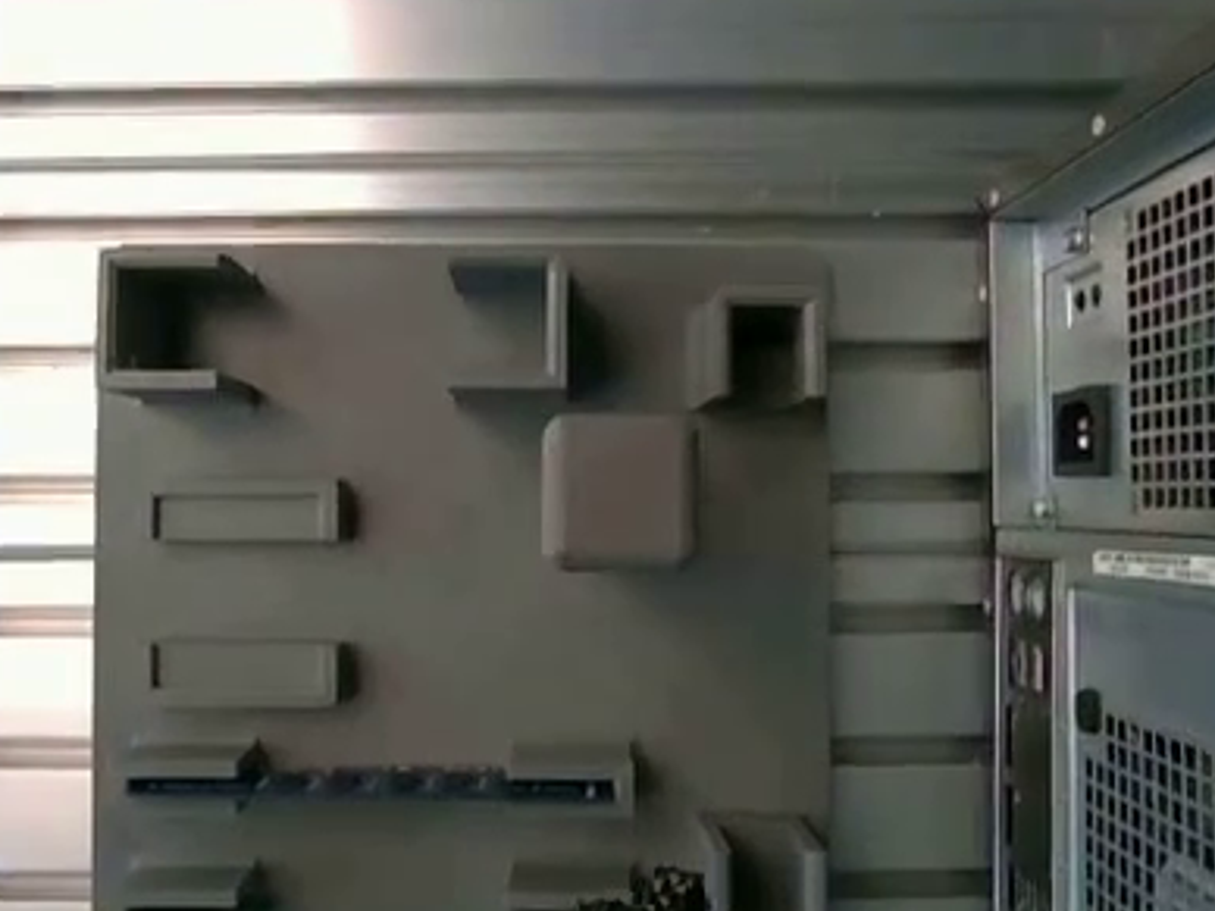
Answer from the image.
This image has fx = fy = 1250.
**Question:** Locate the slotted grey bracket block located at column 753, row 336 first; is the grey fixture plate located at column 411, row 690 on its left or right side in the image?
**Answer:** Left.

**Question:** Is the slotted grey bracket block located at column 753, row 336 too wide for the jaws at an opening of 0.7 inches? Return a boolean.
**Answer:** True

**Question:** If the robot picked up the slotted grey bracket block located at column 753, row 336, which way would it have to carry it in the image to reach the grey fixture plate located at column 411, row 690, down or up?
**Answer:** Down.

